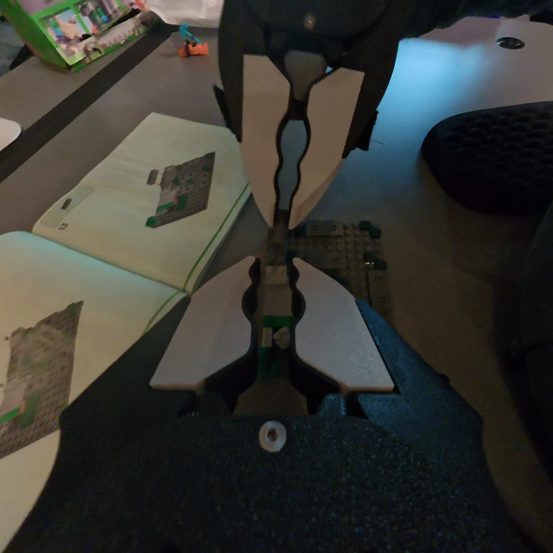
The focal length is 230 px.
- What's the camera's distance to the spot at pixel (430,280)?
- About 18.6 cm.
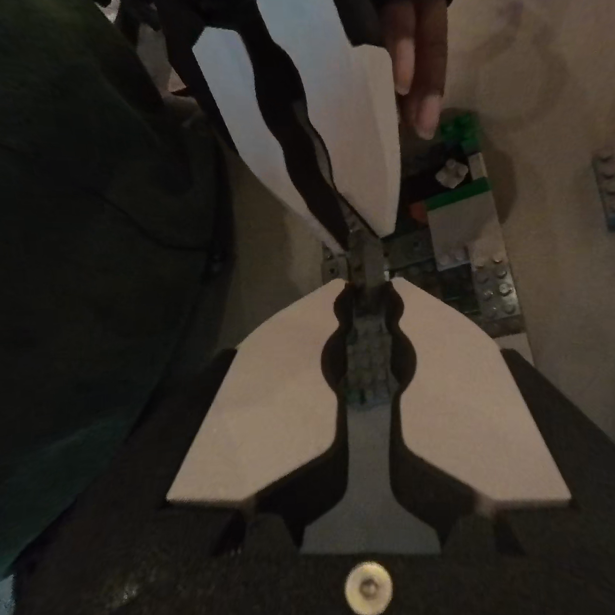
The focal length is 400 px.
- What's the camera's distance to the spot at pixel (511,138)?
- About 18.4 cm.
